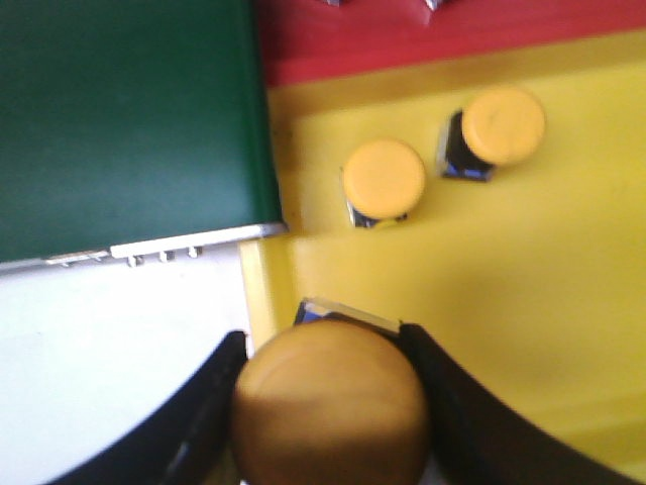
> What's the depth of the surface at column 542, row 277 in this frame?
29.4 cm
> Guess how far the surface at column 153, row 288 is from the lens.
29.8 cm
> please estimate depth for the surface at column 174, row 130
23.2 cm
> Is the surface at column 367, row 465 nearer to the camera than the surface at column 98, row 439, or the other way round?
the surface at column 367, row 465
